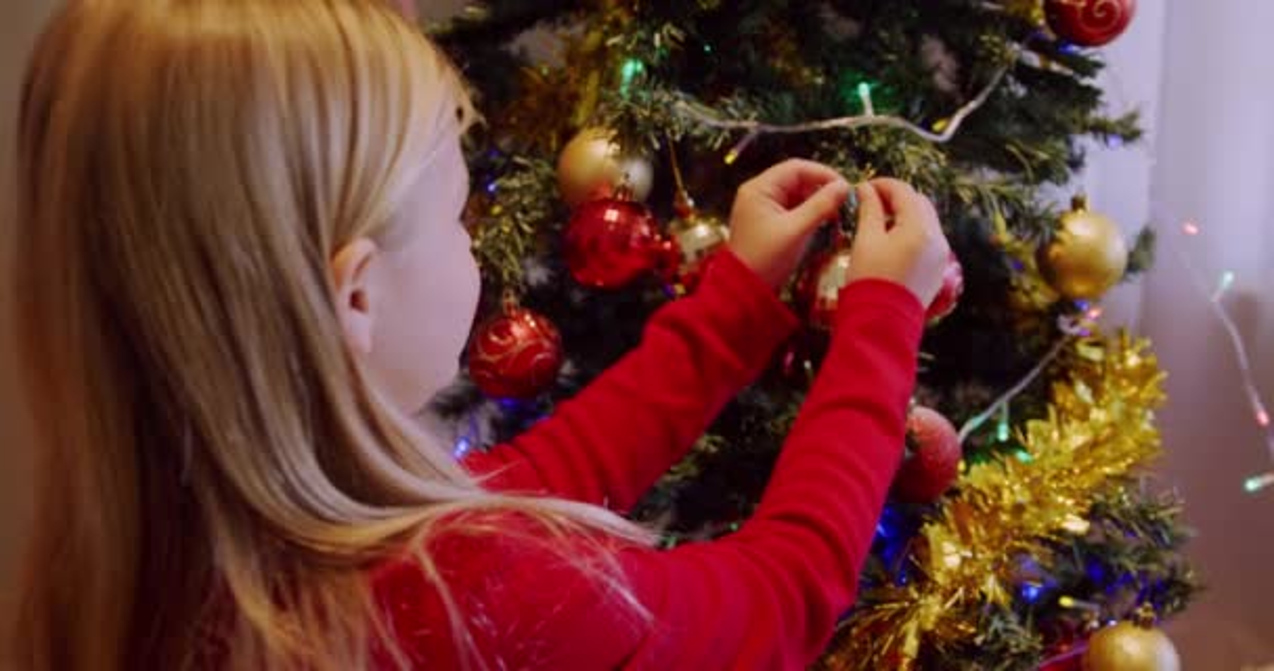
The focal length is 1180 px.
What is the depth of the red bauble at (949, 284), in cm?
82.5
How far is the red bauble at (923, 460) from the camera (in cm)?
86.5
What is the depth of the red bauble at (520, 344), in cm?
89.0
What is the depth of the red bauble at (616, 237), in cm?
84.0
